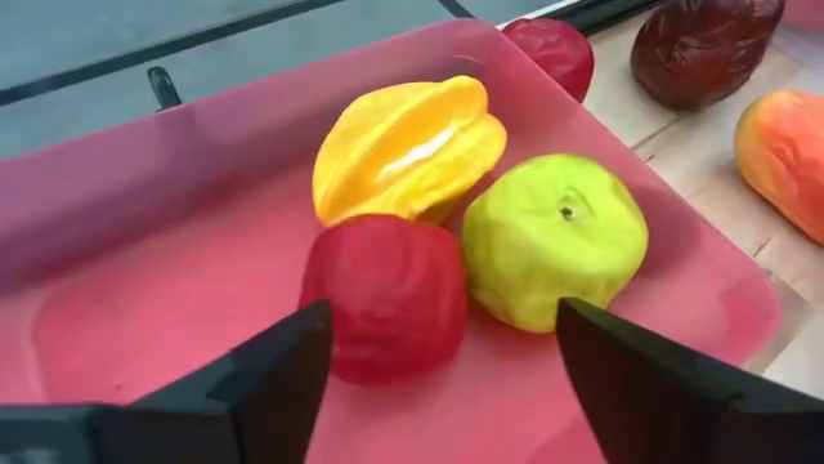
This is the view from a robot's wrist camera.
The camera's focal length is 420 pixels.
Dragging a cursor across the photo from the left edge to the right edge, which would it pass first, the green apple or the red fruit located at (384, 297)? Format: JSON
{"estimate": "the red fruit"}

Is it wrong to say the yellow starfruit isn't to the left of the green apple? Format: JSON
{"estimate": "yes"}

